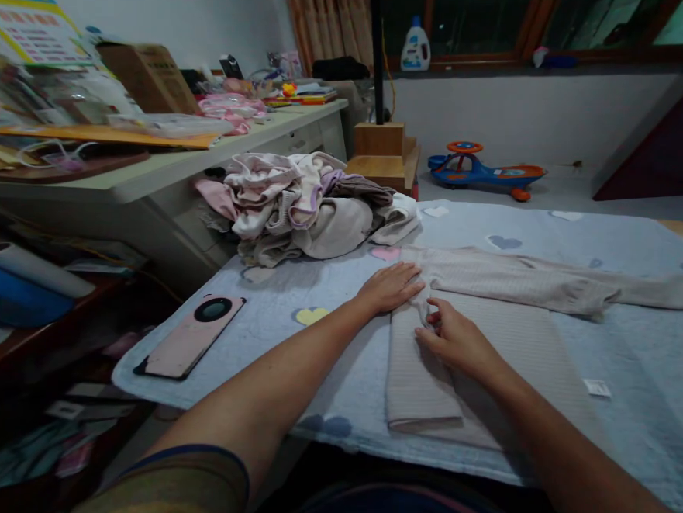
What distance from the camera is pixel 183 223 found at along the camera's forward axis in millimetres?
526

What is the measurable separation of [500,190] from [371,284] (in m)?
1.90

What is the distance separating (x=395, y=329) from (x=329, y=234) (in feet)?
0.89

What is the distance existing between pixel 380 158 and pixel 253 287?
0.77 m

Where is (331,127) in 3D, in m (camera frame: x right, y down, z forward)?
(-0.040, -0.790, 1.106)

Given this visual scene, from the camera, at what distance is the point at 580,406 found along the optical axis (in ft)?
0.85

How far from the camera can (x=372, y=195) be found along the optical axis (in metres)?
0.51

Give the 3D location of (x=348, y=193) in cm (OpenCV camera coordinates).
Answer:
(1.7, -17.0, 48.7)

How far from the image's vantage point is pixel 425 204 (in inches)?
28.14

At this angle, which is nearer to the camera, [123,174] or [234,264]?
[123,174]

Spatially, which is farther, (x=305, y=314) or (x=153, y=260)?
(x=153, y=260)

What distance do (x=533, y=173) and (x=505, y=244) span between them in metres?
1.64

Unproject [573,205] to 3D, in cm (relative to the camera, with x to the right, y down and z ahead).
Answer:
(166.9, -48.2, 149.3)

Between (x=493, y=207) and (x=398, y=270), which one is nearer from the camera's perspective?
(x=398, y=270)

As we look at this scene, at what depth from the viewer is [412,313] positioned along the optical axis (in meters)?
0.40

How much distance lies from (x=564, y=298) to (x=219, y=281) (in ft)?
2.12

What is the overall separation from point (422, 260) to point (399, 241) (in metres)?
0.10

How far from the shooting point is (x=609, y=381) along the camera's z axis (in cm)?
26.9

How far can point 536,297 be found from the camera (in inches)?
14.57

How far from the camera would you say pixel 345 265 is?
0.53m

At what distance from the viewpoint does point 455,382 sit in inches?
11.77

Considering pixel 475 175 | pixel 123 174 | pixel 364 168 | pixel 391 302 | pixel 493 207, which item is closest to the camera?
pixel 391 302

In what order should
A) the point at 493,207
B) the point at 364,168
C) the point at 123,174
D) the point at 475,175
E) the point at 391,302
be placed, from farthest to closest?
the point at 475,175 > the point at 364,168 > the point at 493,207 > the point at 123,174 > the point at 391,302
